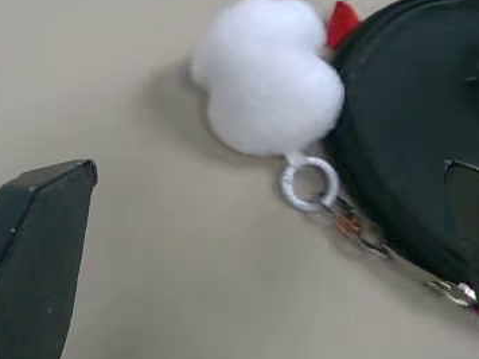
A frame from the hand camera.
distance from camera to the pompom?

19.1 cm

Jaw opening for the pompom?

4.7 cm

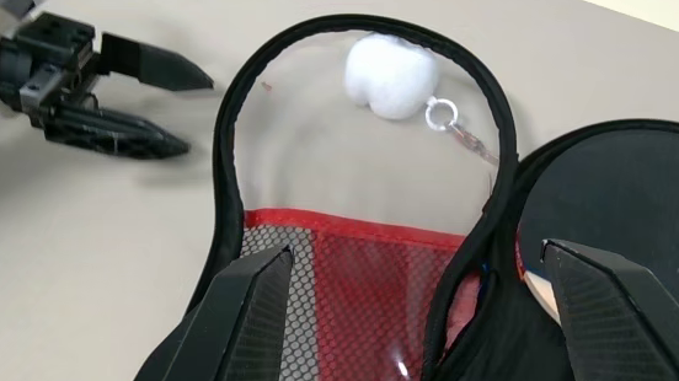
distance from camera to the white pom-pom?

30.6 cm

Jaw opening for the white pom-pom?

5.9 cm

